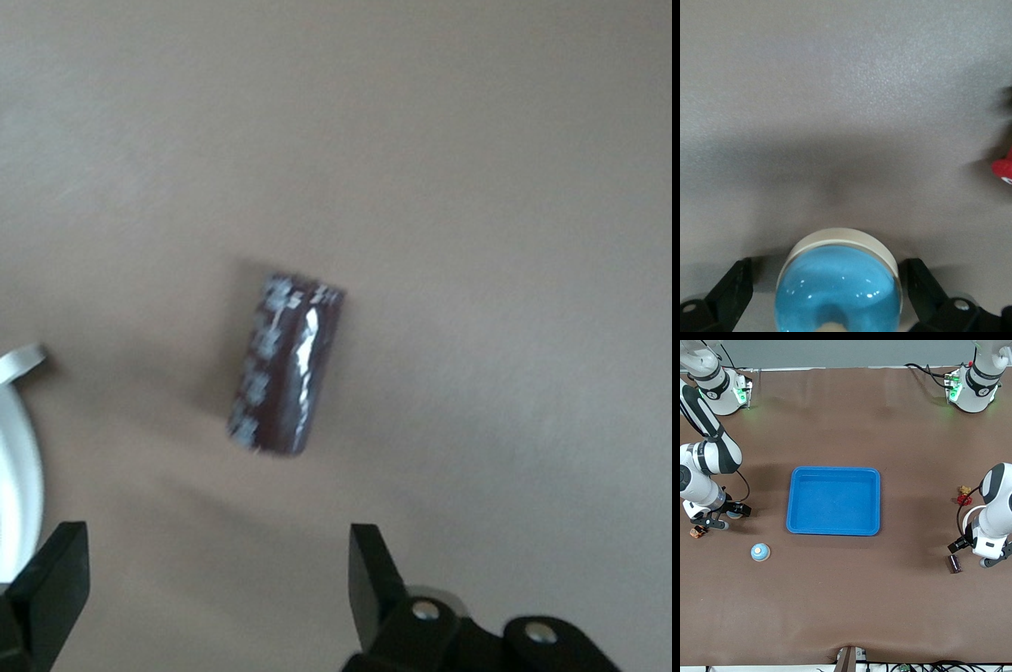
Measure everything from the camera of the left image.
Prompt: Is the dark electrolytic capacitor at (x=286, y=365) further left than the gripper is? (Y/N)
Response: N

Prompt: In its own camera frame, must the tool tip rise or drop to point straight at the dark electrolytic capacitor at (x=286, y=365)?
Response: up

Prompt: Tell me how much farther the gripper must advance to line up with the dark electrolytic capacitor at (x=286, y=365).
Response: 3.7 centimeters

